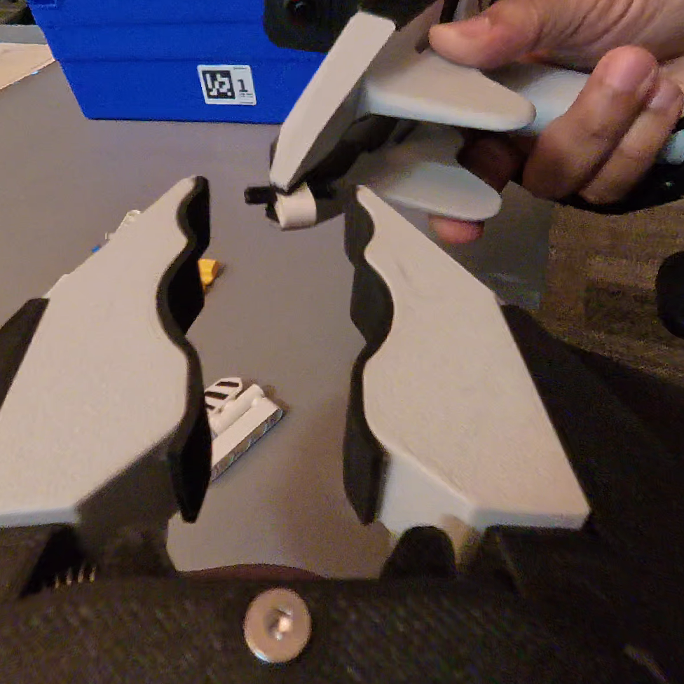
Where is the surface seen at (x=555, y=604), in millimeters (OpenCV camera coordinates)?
(20, 24, 64)

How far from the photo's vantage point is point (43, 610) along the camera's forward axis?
54 millimetres

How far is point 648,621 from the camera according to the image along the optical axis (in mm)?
64

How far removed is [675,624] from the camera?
6.4 cm

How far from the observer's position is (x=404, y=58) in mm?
159

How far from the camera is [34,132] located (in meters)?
0.406

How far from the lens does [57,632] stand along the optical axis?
0.053 m

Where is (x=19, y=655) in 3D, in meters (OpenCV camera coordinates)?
(-0.028, 0.026, 0.051)

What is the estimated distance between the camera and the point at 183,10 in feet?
1.066

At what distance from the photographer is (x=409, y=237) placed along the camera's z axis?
11.0 centimetres

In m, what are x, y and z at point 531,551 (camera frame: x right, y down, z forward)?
(0.019, 0.020, 0.067)

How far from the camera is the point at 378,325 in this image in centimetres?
10.4
